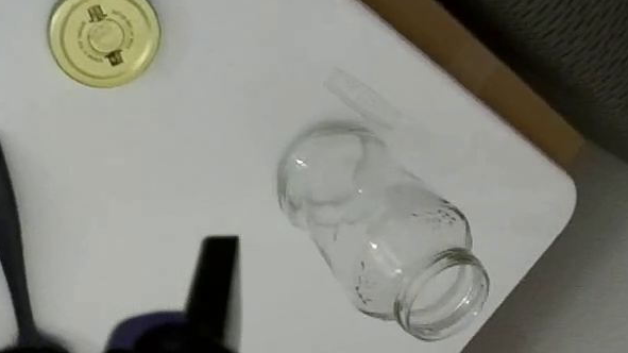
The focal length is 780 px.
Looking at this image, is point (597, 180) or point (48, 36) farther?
point (597, 180)

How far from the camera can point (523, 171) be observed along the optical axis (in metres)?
0.698

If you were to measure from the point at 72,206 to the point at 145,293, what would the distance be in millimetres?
96

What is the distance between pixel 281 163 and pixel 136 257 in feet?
0.410

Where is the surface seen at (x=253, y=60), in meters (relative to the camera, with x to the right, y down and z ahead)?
(-0.041, -0.079, 0.526)

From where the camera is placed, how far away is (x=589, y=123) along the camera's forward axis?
2.842 feet

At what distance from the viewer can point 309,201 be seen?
572 millimetres

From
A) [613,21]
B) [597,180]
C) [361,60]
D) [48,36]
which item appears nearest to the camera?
[48,36]

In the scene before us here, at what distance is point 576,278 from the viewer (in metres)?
0.994

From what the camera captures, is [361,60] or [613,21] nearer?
[361,60]

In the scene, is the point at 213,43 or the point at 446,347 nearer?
the point at 213,43

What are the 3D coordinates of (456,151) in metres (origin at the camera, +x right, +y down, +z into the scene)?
(0.119, -0.021, 0.650)

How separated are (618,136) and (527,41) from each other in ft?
0.725

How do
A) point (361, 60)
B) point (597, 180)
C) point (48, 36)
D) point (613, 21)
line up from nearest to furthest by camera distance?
1. point (48, 36)
2. point (361, 60)
3. point (613, 21)
4. point (597, 180)

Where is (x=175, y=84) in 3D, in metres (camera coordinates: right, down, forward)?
(-0.090, -0.060, 0.511)

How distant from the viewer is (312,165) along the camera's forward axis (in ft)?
1.868

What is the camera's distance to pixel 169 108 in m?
0.517

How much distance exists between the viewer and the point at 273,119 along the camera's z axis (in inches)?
21.91

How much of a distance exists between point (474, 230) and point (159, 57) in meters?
0.344

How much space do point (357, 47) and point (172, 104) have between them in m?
0.139

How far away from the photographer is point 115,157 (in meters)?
0.517

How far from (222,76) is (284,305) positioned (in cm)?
21.7

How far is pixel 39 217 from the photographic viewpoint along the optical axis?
1.688ft
